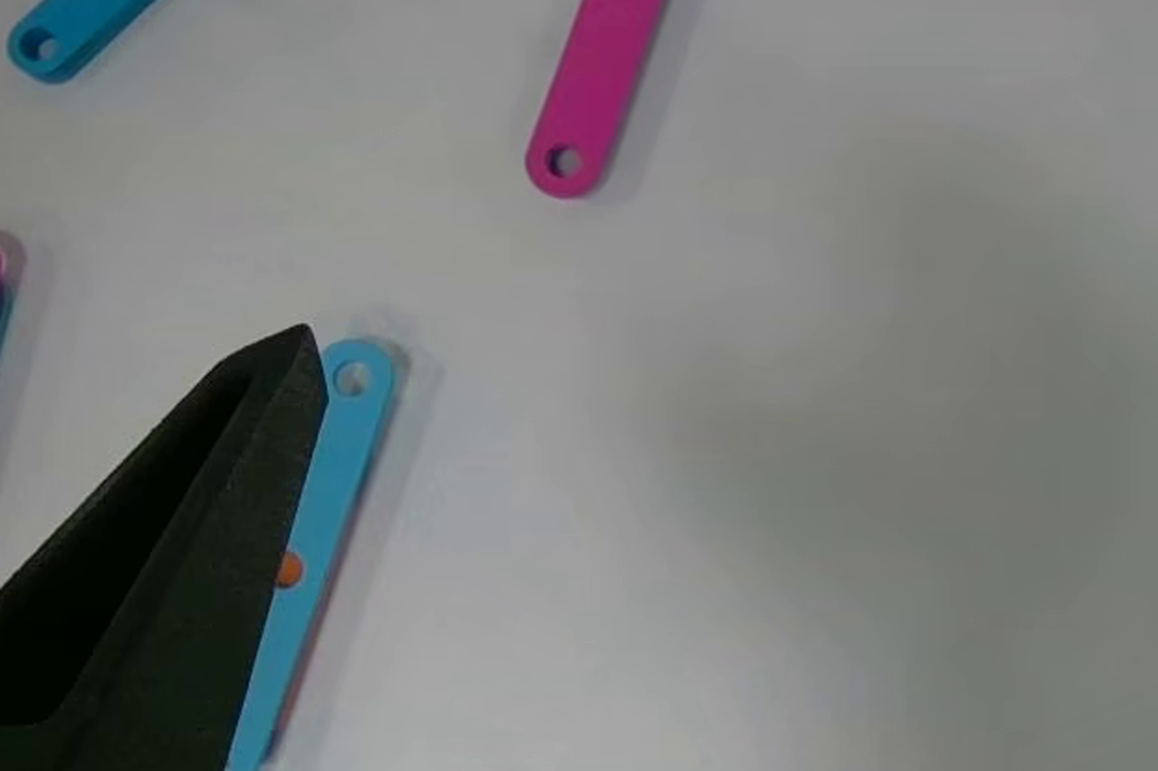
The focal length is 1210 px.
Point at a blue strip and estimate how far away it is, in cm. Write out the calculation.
Position in the image: (361, 372)
Edge pixels: (269, 751), (366, 343)
Size in pixels = √((366 − 269)² + (751 − 343)²) = 419 px
Actual size ≈ 10.5 cm
Depth = focal length × actual size ÷ size in pixels = 1210 × 10.5 ÷ 419 = 30.3 cm
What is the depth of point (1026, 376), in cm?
31.6
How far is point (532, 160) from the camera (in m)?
0.313
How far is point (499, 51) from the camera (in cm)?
33.2
